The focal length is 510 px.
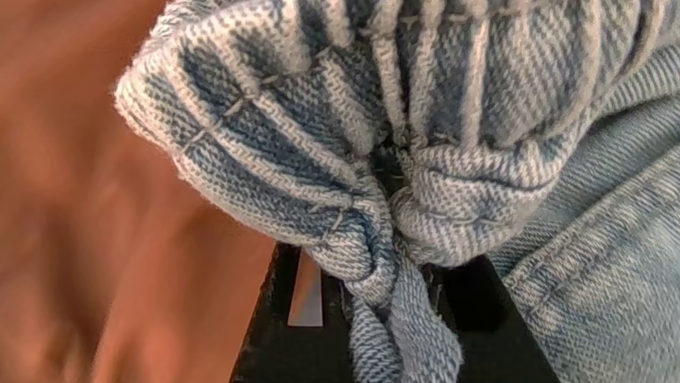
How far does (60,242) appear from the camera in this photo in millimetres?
179

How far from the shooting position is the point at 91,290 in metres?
0.18

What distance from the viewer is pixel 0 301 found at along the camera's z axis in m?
0.18

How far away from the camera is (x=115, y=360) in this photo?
0.562ft

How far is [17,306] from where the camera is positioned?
0.581 feet

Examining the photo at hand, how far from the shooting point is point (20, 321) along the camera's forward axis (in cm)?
17.7

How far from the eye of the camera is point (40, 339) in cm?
17.6
